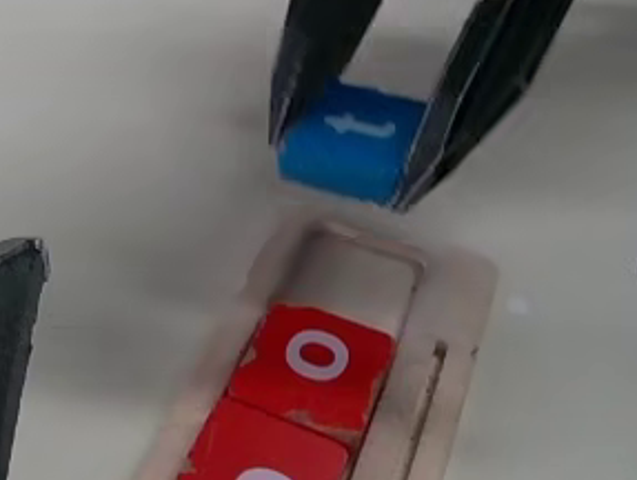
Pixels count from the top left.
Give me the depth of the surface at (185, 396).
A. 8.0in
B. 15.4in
A. 8.0in
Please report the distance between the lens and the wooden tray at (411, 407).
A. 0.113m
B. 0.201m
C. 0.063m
B. 0.201m
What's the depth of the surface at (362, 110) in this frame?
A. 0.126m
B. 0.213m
B. 0.213m
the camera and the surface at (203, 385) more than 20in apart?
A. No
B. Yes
A. No
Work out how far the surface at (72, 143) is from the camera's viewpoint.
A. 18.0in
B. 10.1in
B. 10.1in
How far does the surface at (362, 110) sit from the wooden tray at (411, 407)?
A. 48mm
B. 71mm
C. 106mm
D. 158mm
B. 71mm
